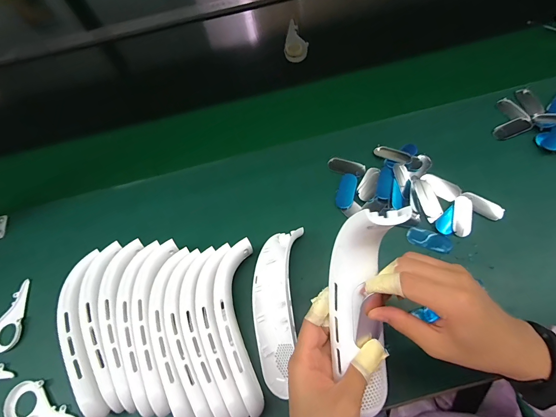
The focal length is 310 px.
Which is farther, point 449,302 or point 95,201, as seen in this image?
point 95,201

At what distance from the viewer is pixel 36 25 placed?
5.868ft

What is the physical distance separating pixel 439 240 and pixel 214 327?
31.1 centimetres

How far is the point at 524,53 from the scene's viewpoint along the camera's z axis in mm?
607

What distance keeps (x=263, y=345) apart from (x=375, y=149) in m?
0.33

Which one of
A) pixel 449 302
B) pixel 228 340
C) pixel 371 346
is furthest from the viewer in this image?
pixel 228 340

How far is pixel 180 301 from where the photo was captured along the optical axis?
0.38m

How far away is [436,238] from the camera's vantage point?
1.352 feet

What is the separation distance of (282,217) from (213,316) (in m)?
0.16

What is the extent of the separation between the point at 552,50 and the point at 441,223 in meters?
0.47

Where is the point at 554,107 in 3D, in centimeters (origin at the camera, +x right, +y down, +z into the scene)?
(44.2, -16.1, 47.9)

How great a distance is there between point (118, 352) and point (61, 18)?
84.39 inches

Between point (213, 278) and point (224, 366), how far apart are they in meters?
0.10

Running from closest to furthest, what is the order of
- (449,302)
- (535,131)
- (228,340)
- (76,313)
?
(449,302) → (228,340) → (76,313) → (535,131)

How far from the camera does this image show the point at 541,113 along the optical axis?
0.47 m

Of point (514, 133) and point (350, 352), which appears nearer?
point (350, 352)

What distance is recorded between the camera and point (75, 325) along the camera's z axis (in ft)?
1.25

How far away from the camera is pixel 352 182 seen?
1.518 ft

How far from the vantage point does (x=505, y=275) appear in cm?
38.3

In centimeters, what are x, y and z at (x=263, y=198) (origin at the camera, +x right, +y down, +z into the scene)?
(-2.1, -1.4, 47.0)

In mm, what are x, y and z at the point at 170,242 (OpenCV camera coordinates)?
(-146, 47, 428)

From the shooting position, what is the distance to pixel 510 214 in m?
0.41

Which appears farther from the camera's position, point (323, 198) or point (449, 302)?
point (323, 198)
